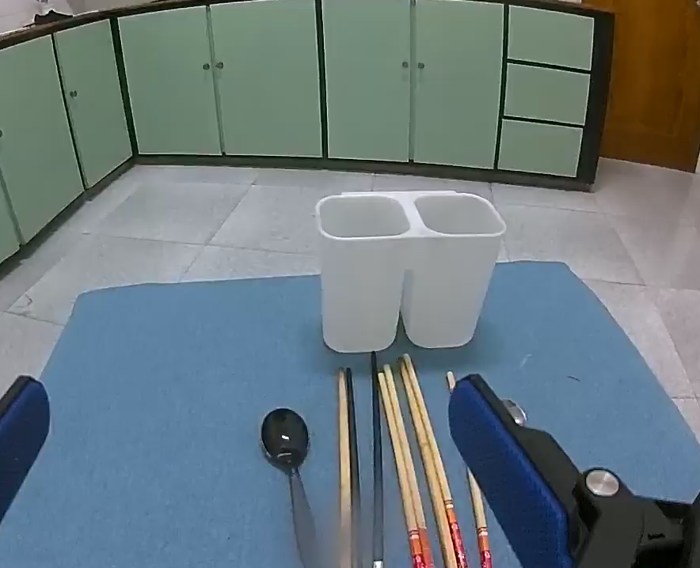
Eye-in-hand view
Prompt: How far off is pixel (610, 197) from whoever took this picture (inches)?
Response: About 76.1in.

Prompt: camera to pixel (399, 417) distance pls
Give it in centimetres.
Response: I'd estimate 37.2cm.

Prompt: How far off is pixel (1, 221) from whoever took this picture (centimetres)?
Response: Close to 129.9cm.

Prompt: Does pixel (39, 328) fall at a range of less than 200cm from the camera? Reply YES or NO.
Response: YES

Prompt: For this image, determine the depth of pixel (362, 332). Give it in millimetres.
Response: Looks like 422mm.

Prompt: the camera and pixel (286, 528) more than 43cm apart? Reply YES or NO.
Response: NO

